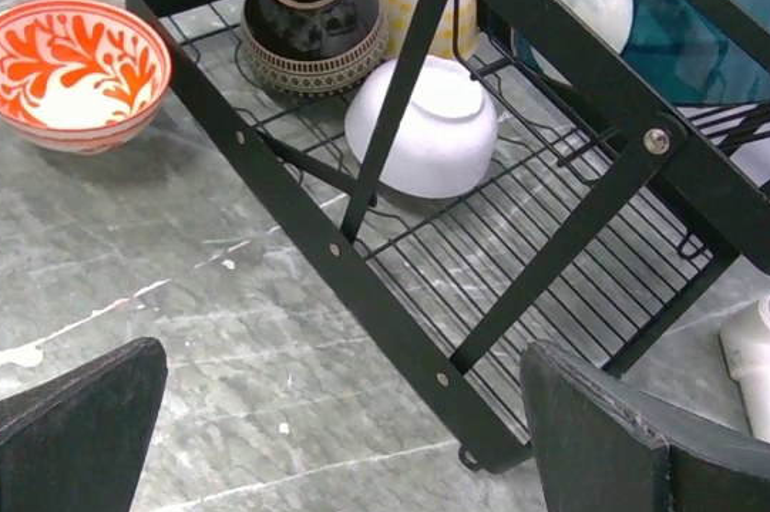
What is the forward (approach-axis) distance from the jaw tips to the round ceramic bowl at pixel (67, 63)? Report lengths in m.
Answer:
0.296 m
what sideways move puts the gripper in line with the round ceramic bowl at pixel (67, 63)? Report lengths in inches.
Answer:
Left by 7.8 in
